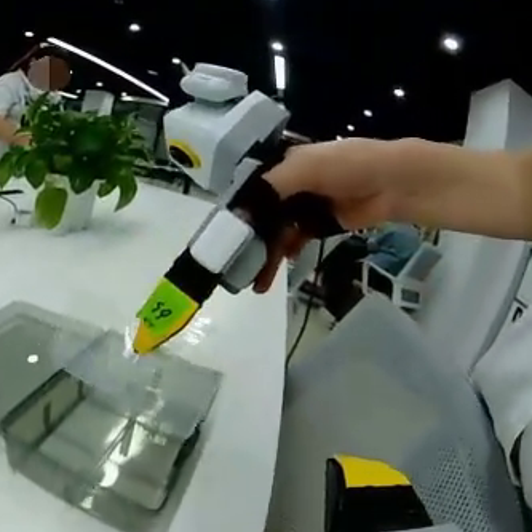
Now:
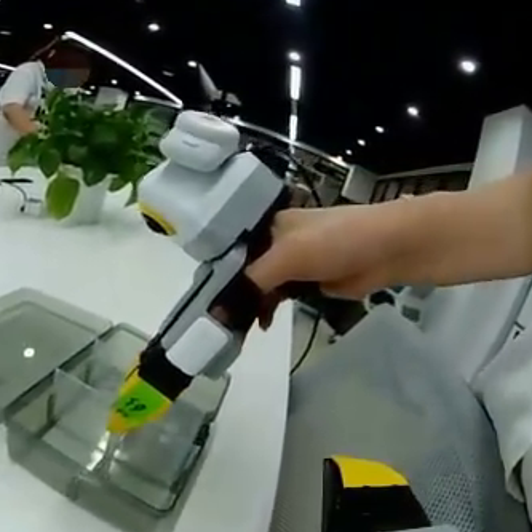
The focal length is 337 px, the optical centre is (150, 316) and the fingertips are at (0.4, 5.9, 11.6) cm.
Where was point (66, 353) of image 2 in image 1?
[60, 362]
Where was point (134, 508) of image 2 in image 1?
[130, 509]
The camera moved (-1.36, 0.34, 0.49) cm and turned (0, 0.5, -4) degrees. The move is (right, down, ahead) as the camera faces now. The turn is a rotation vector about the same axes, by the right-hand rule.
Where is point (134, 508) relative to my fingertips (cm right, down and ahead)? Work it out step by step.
In image 1: (130, 509)
Lens distortion: too large to triangulate
Estimated depth ≈ 16.4 cm
Right of the camera ≈ -0.9 cm
Down from the camera ≈ 10.6 cm
Offset = (right, down, depth) - fingertips = (-0.9, 10.6, 16.4) - (0.4, 5.9, 11.6) = (-1.3, 4.7, 4.8) cm
Is that point where the fingertips would close? no
